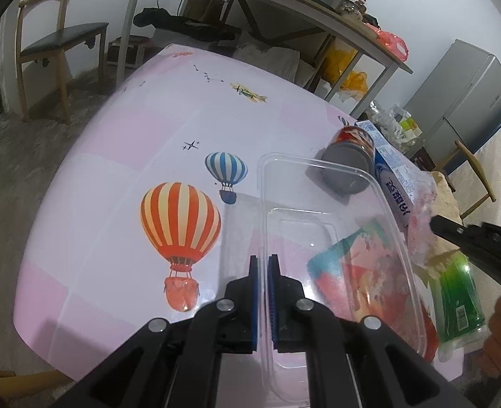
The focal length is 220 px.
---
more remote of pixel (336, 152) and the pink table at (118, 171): pixel (336, 152)
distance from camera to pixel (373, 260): 18.8 cm
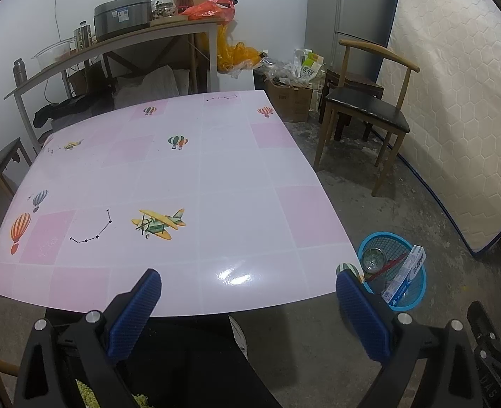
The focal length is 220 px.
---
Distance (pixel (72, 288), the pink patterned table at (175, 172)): 21.2 cm
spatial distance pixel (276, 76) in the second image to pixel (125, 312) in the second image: 168.4 cm
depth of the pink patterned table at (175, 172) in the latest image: 30.3 cm
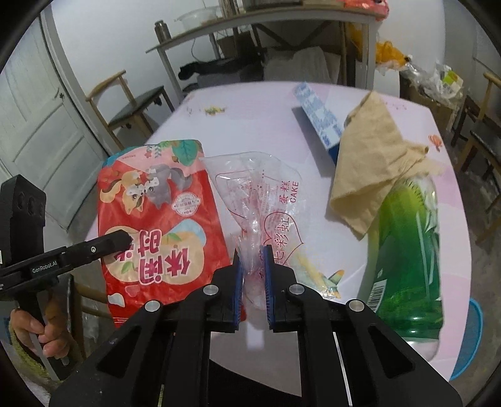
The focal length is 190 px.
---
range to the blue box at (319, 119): 23.6 cm
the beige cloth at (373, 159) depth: 15.0 cm
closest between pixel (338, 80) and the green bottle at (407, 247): the green bottle at (407, 247)
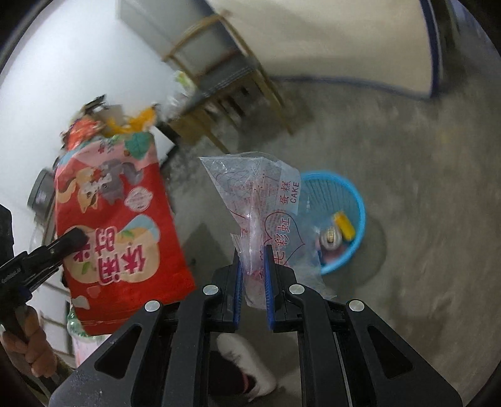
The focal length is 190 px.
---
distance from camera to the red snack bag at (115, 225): 12.9 cm
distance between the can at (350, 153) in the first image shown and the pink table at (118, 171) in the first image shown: 23.6 cm
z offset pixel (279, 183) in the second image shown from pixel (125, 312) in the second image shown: 22.4 cm
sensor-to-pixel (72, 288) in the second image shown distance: 16.4 cm
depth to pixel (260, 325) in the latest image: 55.7 cm
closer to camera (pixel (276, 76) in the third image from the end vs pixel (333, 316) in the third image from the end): pixel (333, 316) in the third image from the end
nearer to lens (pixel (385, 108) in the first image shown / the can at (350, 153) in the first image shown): the can at (350, 153) in the first image shown
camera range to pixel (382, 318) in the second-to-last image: 8.2 cm
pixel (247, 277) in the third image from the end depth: 19.6 cm
